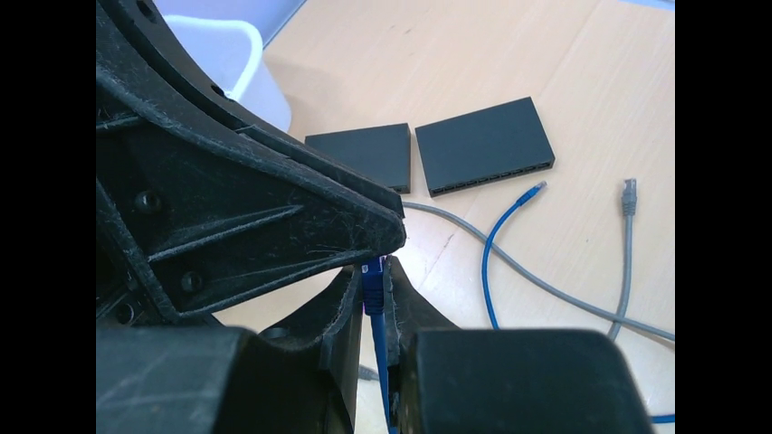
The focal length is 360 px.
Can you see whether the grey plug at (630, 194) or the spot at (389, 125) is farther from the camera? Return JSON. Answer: {"result": "spot at (389, 125)"}
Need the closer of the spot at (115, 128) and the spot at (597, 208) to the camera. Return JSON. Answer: {"result": "spot at (115, 128)"}
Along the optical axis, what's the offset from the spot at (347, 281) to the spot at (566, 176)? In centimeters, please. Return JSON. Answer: {"result_cm": 32.3}
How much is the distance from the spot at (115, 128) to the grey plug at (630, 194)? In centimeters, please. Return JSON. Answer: {"result_cm": 45.7}
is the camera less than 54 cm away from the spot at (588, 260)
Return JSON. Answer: {"result": true}
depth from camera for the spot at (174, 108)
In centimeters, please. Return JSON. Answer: {"result_cm": 9.7}
